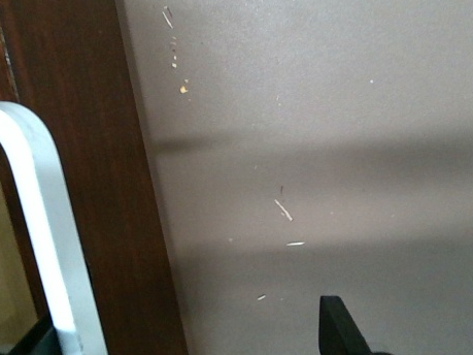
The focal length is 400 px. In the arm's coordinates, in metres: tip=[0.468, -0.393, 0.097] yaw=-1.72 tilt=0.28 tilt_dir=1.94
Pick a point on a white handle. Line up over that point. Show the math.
White handle: pixel (22, 133)
Spot straight below the gripper: (250, 213)
Offset right in the picture ~ -0.040 m
Offset up in the picture ~ 0.079 m
Picture right, in the arm's axes = (cos(yaw), sin(yaw)) = (cos(-1.72), sin(-1.72)) = (-0.149, -0.989)
Picture up, in the arm's axes = (-sin(yaw), cos(yaw)) = (0.989, -0.149)
Move = offset right * picture right + offset up * picture up = -0.040 * (-0.149, -0.989) + 0.079 * (0.989, -0.149) = (0.084, 0.028) m
New position = tip + move = (0.468, -0.393) + (0.084, 0.028) = (0.552, -0.365) m
Distance to move = sqrt(0.084**2 + 0.028**2) = 0.089 m
Lined up before moving (within 0.02 m)? 0.089 >= 0.02, so no
